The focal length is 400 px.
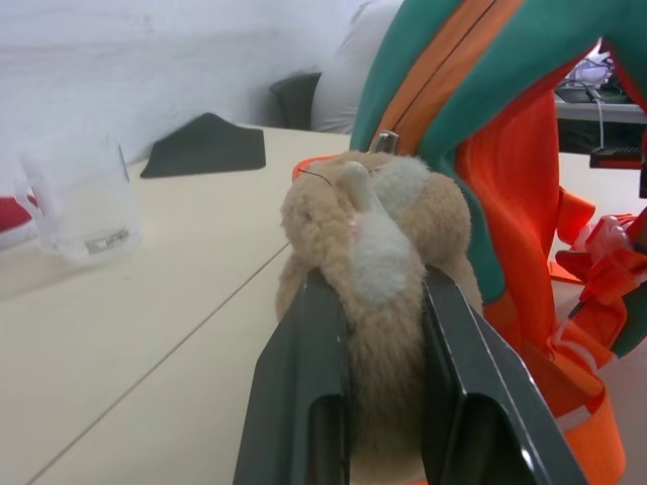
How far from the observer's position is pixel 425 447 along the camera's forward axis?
0.069 metres

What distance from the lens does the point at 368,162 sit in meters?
0.099

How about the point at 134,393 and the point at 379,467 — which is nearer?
the point at 379,467

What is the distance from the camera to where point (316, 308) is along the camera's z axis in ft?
0.216

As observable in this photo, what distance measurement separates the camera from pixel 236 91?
2.664ft

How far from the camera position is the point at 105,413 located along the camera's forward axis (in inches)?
9.25

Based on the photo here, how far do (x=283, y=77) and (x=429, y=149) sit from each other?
87.1 centimetres

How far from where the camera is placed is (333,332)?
6.1 centimetres

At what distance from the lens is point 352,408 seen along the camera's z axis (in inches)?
2.51

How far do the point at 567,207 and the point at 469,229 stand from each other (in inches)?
7.91

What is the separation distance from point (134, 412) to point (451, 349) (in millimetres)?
235

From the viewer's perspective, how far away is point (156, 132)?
683 mm

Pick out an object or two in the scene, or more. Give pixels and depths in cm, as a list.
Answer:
- tan plush toy [380,231]: 8.0 cm

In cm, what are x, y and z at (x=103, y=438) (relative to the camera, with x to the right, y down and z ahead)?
(-12.4, 11.0, 22.2)

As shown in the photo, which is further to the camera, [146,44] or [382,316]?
[146,44]

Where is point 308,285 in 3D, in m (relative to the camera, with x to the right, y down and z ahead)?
(-0.003, 0.007, 0.071)

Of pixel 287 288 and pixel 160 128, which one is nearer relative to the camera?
pixel 287 288
